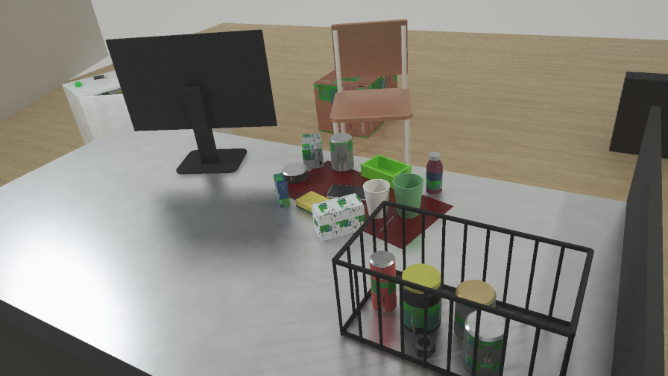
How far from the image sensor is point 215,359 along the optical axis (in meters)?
0.988

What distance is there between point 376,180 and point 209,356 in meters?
0.635

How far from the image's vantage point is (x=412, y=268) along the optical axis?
3.222ft

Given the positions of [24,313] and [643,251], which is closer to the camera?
[24,313]

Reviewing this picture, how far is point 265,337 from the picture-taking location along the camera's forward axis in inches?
40.37

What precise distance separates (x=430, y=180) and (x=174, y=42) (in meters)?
0.896

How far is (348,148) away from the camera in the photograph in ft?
5.128

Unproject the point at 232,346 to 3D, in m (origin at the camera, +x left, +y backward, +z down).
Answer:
(0.209, -1.012, 0.326)

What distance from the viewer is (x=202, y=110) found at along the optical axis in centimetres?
161.6

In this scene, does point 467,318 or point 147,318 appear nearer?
point 467,318

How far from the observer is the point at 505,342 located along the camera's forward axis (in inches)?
31.19

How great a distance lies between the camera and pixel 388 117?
101.08 inches

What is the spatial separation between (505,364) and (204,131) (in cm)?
117.5

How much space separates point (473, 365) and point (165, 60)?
1273 millimetres

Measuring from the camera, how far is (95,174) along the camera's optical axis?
1749 millimetres

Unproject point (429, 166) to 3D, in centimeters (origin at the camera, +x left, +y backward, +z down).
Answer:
(-27.3, -140.5, -6.1)

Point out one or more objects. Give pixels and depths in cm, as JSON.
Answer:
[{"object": "monitor", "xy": [197, 89], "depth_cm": 158.0}, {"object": "box", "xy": [282, 189], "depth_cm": 142.2}, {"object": "can", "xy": [295, 172], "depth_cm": 155.4}, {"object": "bottle", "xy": [434, 174], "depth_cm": 140.6}]

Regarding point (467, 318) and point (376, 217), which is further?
point (376, 217)
